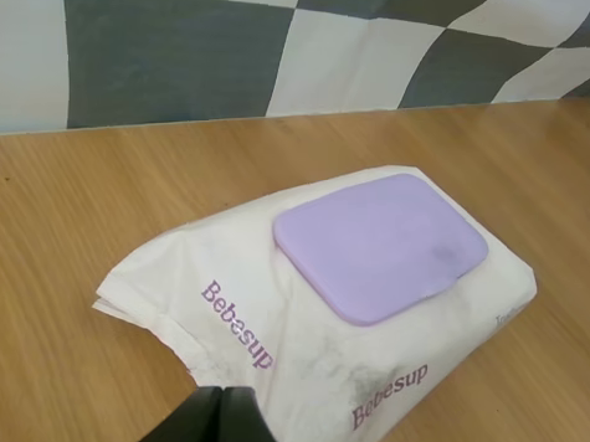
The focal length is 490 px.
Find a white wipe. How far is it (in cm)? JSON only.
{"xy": [333, 381], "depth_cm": 18.5}
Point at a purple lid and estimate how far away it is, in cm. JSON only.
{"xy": [380, 245], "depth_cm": 22.1}
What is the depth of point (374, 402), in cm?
19.4
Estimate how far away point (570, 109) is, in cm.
59.3
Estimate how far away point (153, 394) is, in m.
0.227
